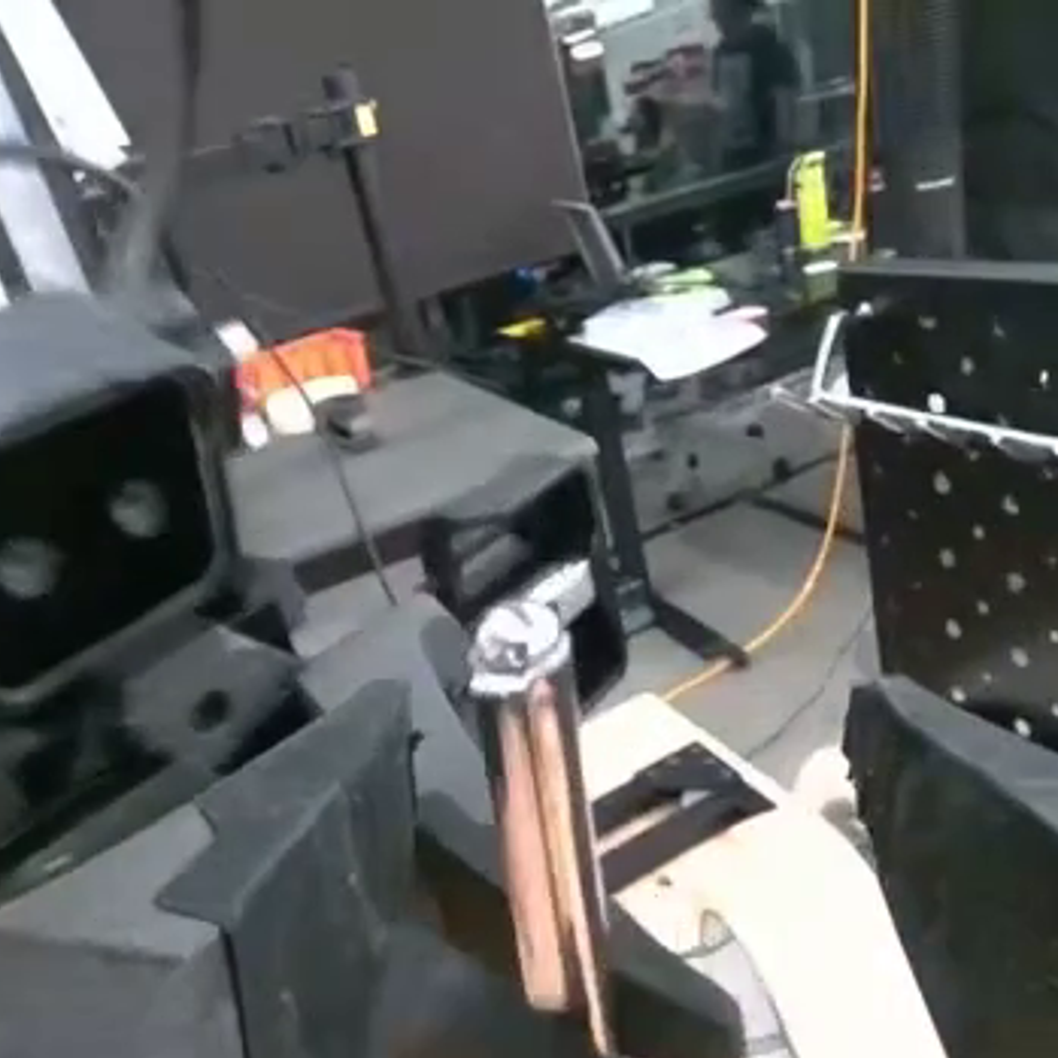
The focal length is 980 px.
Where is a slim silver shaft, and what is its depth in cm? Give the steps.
Pixel: (538, 847)
Endpoints: (510, 603), (575, 1013)
Size in pixels = sqrt((575 - 510)^2 + (1013 - 603)^2) = 415 px
Physical size ≈ 4.7 cm
Depth = focal length * physical size / size in pixels = 980 * 4.7 / 415 = 11.1 cm
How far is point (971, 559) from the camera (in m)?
0.295
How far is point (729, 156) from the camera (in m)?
3.649
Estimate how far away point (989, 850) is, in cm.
7.7
